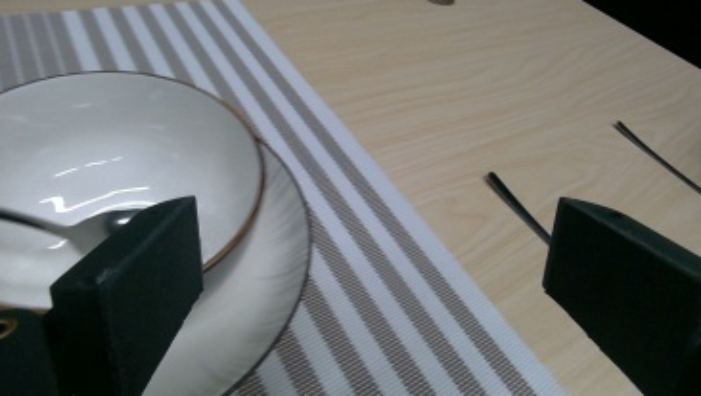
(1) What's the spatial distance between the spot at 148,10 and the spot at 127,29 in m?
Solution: ~0.038 m
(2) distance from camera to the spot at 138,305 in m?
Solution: The spot at 138,305 sits about 0.068 m away.
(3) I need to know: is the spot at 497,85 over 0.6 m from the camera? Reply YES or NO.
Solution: NO.
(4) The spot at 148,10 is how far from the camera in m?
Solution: That's 0.355 m.
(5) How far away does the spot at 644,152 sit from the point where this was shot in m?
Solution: The depth is 0.373 m.
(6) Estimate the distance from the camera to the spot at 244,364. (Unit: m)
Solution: The spot at 244,364 sits about 0.157 m away.
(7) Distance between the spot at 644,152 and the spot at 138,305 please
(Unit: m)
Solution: approx 0.429 m
